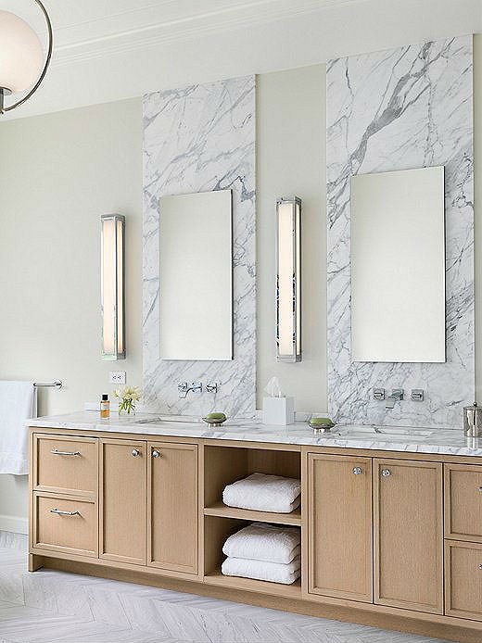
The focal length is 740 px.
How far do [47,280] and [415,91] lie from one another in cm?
242

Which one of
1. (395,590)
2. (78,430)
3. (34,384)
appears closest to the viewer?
(395,590)

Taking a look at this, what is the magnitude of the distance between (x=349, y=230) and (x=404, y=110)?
0.63 metres

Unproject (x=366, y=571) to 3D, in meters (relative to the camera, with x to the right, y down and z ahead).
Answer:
(0.52, 1.04, 3.07)

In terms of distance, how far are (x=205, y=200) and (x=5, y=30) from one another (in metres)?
2.01

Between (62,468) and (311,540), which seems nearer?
(311,540)

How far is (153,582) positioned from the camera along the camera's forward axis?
144 inches

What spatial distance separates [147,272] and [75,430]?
39.2 inches

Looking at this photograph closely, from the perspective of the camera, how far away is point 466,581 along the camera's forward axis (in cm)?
288

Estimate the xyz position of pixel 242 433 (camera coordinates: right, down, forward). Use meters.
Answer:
(0.01, 0.51, 3.35)

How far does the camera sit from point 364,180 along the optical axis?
363 cm

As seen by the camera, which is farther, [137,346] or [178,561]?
[137,346]

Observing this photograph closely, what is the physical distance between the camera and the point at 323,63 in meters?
3.77

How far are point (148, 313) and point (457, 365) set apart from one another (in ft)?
5.68

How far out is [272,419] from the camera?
363cm

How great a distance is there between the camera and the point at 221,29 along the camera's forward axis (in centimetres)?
348

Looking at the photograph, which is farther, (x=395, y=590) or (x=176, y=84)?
(x=176, y=84)

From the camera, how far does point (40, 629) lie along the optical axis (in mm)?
3133

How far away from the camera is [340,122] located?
3.70 m

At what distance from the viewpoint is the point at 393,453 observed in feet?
9.91

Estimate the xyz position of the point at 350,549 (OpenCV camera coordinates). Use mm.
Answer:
(465, 967, 3113)

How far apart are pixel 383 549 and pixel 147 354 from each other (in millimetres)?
1767

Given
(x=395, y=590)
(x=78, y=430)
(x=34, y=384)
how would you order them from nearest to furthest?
(x=395, y=590) → (x=78, y=430) → (x=34, y=384)
